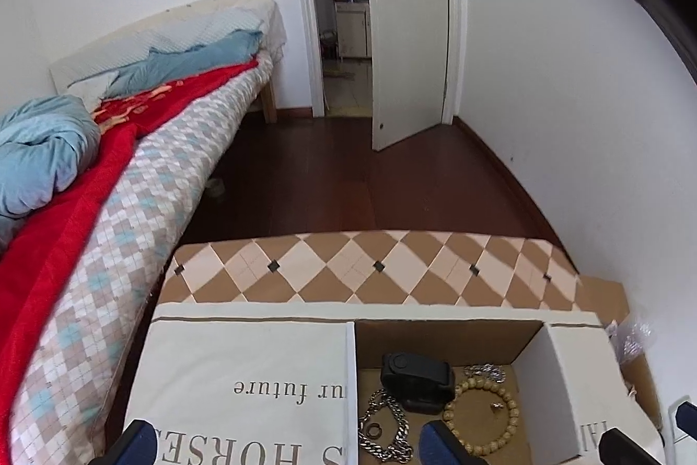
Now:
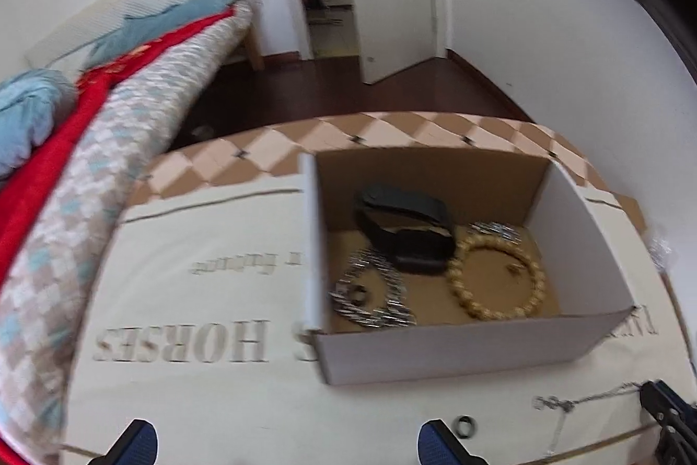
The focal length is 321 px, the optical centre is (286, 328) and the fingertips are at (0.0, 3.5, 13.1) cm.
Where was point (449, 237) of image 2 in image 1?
[449, 388]
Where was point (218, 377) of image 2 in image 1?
out of view
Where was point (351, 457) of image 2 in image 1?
out of view
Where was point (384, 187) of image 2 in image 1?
[406, 353]
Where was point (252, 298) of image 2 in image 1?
[287, 424]
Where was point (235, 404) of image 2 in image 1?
out of view
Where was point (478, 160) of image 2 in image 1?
[483, 326]
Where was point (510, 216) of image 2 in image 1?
[501, 358]
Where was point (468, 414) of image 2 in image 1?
out of view
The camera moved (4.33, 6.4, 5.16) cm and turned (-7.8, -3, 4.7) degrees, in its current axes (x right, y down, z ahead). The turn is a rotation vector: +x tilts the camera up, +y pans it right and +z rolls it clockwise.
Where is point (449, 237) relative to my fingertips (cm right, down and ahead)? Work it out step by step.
Match in image 1: (449, 388)
Lens distortion: too large to triangulate
Estimated depth ≈ 17.4 cm
Right of the camera ≈ 10.0 cm
Down from the camera ≈ -5.6 cm
Offset = (right, down, depth) − fingertips = (10.0, -5.6, 17.4) − (0.0, 3.5, 13.1) = (10.0, -9.1, 4.3) cm
Would the fingertips close on that exact spot? no
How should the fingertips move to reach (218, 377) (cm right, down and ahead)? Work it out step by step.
Match in image 1: out of view, so can't triangulate
Estimated depth ≈ 19.7 cm
Right of the camera ≈ -4.3 cm
Down from the camera ≈ 3.1 cm
Offset = (right, down, depth) − fingertips = (-4.3, 3.1, 19.7) − (0.0, 3.5, 13.1) = (-4.3, -0.4, 6.6) cm
Would the fingertips close on that exact spot? no
